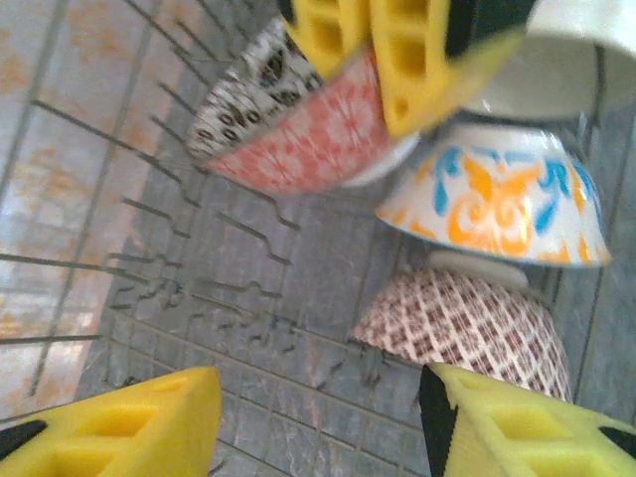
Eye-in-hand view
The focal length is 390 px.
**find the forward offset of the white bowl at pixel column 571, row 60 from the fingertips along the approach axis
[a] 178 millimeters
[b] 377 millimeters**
a

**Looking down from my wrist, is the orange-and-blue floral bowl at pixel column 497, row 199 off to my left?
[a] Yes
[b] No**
b

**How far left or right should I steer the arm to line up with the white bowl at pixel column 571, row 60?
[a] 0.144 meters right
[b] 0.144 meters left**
a

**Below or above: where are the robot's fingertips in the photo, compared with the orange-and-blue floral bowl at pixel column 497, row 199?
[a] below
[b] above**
a

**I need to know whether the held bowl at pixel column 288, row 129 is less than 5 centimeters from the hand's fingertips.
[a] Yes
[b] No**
b

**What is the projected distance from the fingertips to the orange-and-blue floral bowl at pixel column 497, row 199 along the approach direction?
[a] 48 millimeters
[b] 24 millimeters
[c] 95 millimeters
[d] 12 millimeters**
c

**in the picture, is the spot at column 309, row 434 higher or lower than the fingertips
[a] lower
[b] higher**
a

